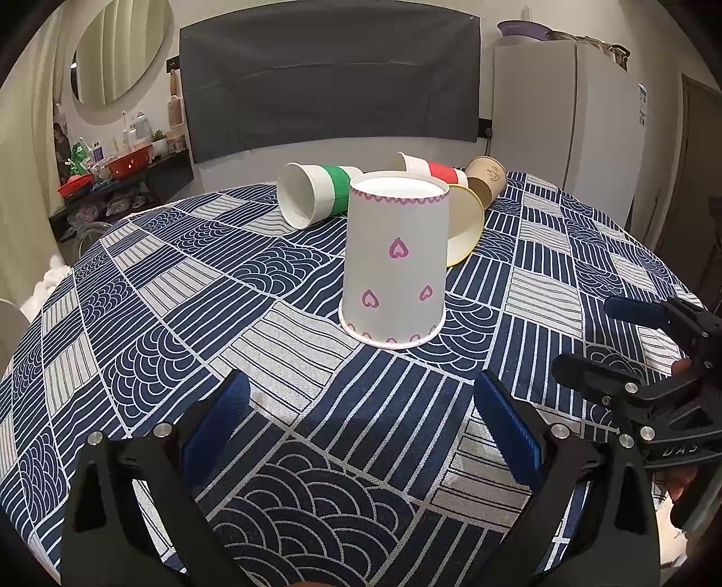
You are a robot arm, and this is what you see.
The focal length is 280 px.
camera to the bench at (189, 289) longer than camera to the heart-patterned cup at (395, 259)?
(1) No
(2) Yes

2

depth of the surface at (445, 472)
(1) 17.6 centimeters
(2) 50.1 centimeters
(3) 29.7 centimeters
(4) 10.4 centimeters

4

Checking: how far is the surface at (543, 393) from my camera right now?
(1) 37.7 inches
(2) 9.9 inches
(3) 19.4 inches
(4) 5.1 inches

4

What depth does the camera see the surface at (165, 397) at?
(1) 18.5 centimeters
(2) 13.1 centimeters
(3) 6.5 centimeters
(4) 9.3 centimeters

2

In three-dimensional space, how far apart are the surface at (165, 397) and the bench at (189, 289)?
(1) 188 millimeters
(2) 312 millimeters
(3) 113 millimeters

3

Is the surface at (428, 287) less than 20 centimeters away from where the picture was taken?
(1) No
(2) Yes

2

